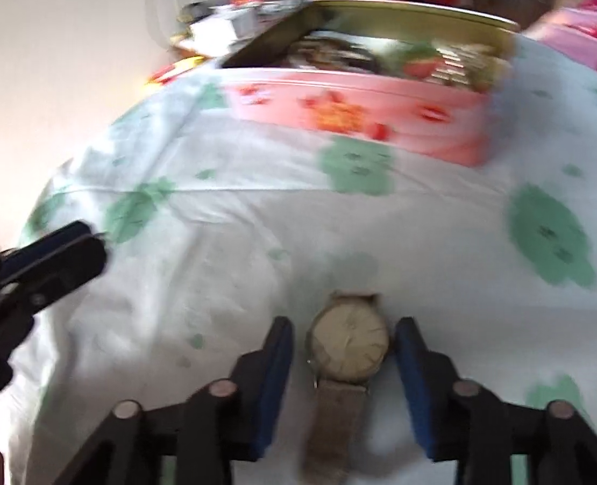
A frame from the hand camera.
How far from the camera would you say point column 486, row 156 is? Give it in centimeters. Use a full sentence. The z-distance from the camera to point column 486, row 156 is 16 centimeters.
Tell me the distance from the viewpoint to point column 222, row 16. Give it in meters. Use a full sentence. In camera coordinates, point column 222, row 16 has a depth of 0.96 meters.
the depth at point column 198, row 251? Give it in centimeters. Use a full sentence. Point column 198, row 251 is at a depth of 18 centimeters.
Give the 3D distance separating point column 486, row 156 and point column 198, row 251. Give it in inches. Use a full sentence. Measured in 3D, the distance from point column 486, row 156 to point column 198, row 251 is 7 inches.
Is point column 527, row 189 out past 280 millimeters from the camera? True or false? False
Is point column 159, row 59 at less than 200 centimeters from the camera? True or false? True
